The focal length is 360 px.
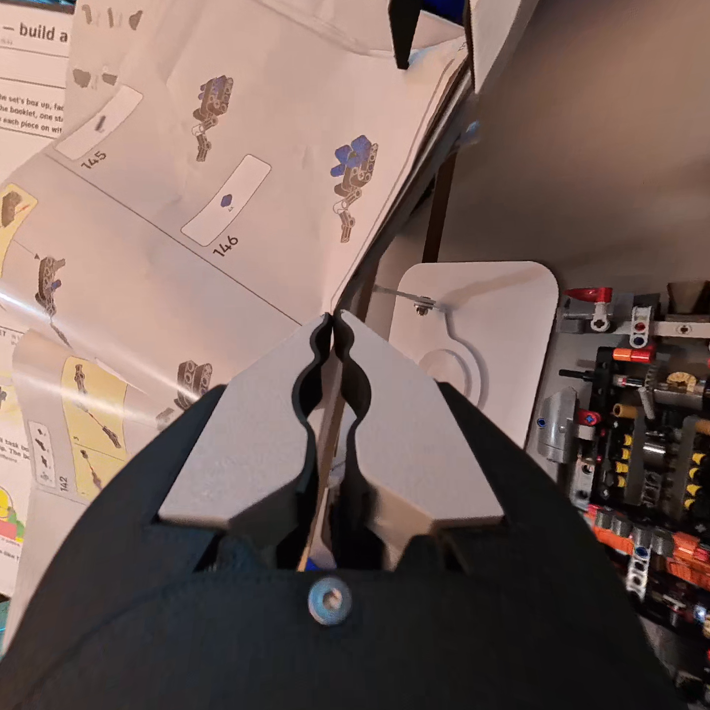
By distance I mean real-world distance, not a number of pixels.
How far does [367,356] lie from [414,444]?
0.034 meters

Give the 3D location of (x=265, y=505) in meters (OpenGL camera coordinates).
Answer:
(-0.017, -0.028, -0.065)

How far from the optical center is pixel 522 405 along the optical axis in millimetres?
287

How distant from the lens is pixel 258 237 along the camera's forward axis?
171 millimetres

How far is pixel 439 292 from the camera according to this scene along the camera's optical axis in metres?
0.356

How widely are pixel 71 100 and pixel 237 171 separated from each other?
5.14 inches

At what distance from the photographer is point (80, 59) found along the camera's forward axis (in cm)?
20.3

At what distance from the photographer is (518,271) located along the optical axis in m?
0.296

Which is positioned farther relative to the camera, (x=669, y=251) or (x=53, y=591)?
(x=669, y=251)

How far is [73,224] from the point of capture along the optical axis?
17.0 centimetres

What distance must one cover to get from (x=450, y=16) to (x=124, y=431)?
1.495 ft

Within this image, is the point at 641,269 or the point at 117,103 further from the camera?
the point at 641,269

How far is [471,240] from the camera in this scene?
13.24 inches

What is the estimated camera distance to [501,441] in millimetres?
81

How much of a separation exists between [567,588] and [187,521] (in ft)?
0.203

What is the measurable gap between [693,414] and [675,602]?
9.3 cm

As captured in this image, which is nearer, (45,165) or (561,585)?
(561,585)

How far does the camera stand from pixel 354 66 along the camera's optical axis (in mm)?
180

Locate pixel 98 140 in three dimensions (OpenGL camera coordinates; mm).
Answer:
(-142, 119, -188)

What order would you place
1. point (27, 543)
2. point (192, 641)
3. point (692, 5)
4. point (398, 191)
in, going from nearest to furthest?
point (192, 641)
point (398, 191)
point (692, 5)
point (27, 543)

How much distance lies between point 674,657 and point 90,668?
25.7cm

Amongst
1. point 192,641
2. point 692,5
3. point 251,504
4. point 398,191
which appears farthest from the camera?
point 692,5

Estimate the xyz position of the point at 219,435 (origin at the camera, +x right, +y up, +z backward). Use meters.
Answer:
(-0.030, -0.018, -0.078)
